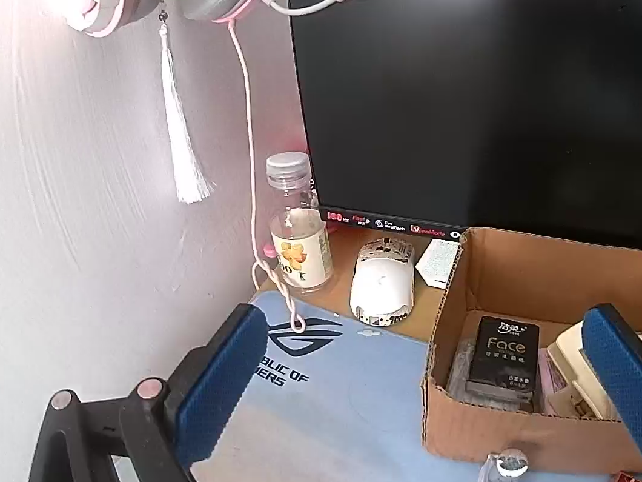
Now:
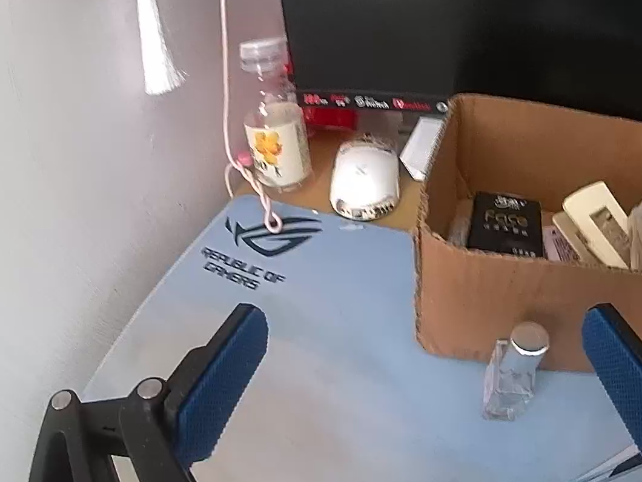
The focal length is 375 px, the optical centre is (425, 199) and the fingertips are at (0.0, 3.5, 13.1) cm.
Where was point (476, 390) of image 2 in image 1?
out of view
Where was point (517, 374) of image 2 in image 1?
out of view
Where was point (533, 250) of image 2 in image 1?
[527, 376]
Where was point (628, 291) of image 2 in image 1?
[597, 432]
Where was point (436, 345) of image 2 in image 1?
[438, 449]
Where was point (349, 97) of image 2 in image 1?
[369, 220]
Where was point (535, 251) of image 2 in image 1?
[529, 377]
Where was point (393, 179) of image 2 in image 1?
[408, 289]
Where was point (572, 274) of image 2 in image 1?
[551, 421]
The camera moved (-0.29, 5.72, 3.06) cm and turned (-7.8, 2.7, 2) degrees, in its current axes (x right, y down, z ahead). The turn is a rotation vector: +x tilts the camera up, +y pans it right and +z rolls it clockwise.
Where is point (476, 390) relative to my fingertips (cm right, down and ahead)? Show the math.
Match in image 1: out of view, so can't triangulate
Depth ≈ 20.5 cm
Right of the camera ≈ 3.1 cm
Down from the camera ≈ 11.6 cm
From the fingertips = (right, down, depth) − fingertips = (3.1, 11.6, 20.5) − (0.0, 3.5, 13.1) = (3.1, 8.1, 7.4) cm
If I closed now, would that point be between the fingertips? no
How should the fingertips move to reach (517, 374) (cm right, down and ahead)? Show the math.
Match in image 1: out of view, so can't triangulate
Depth ≈ 16.1 cm
Right of the camera ≈ 4.4 cm
Down from the camera ≈ 8.3 cm
From the fingertips = (right, down, depth) − fingertips = (4.4, 8.3, 16.1) − (0.0, 3.5, 13.1) = (4.4, 4.8, 3.0) cm
If I closed now, would that point be between the fingertips? no
